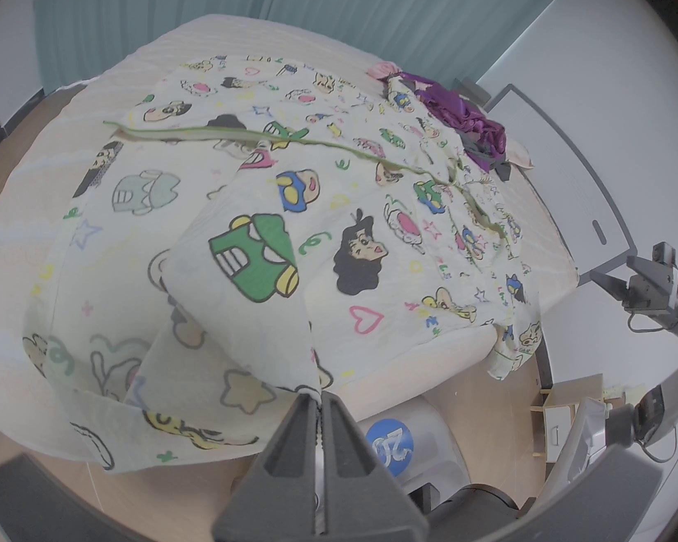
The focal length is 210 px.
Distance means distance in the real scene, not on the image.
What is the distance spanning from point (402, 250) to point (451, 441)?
1.374 feet

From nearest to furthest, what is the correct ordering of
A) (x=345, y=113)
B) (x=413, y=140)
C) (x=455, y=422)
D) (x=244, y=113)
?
(x=244, y=113) < (x=345, y=113) < (x=413, y=140) < (x=455, y=422)

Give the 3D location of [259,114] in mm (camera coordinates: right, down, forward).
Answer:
(-77, -162, 183)

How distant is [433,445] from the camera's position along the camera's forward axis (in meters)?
0.296

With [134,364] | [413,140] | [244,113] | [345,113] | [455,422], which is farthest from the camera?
[455,422]

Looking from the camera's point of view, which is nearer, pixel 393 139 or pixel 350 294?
pixel 350 294

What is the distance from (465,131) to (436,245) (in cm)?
46.2

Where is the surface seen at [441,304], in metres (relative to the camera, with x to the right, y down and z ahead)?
(0.086, 0.027, 0.169)

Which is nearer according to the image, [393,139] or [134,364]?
[134,364]

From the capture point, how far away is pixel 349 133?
0.229 metres

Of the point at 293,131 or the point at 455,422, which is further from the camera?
the point at 455,422

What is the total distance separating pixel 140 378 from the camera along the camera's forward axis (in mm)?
62

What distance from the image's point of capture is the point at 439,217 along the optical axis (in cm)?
23.1

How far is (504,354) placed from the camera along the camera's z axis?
0.721ft

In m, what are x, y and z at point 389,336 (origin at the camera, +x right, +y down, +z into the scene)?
(0.032, 0.041, 0.129)

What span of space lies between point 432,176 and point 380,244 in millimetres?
178

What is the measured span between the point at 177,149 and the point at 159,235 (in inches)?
3.47

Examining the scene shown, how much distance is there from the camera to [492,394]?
780 millimetres

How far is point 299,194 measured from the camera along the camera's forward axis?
147 mm

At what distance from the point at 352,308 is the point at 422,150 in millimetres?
297

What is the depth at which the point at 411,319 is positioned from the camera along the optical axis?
14.1cm

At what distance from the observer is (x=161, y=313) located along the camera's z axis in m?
0.080
